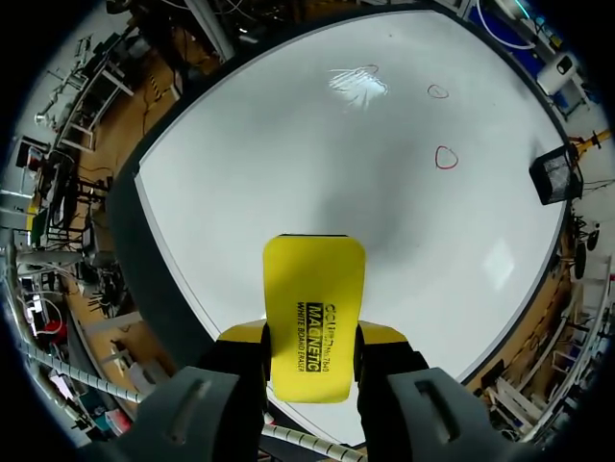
[request] Depth to pixel (444, 270), please. (in cm)
[reply] 18.8 centimetres
[request] Depth to pixel (182, 340), please. (in cm)
[reply] 21.6 centimetres
[request] Depth to pixel (428, 87), please. (in cm)
[reply] 20.0 centimetres
